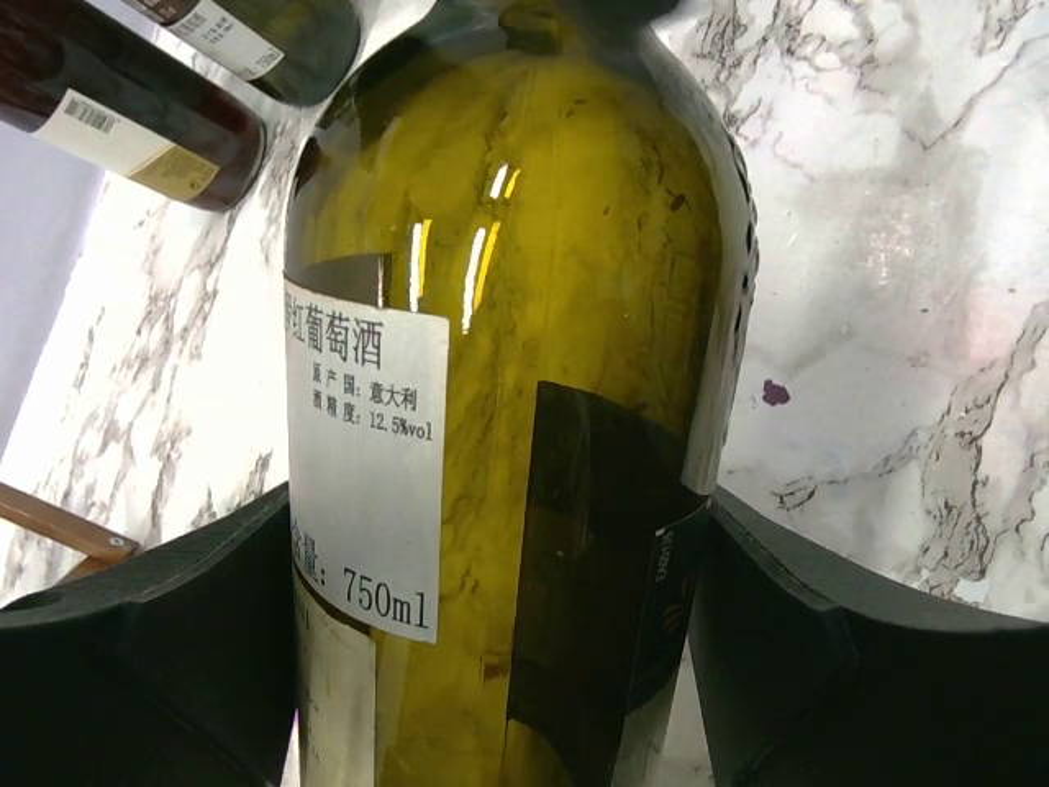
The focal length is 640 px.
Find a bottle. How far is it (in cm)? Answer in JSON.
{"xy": [86, 82], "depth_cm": 32.0}
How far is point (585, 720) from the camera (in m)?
0.094
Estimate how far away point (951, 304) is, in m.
0.188
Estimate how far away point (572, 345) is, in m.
0.076
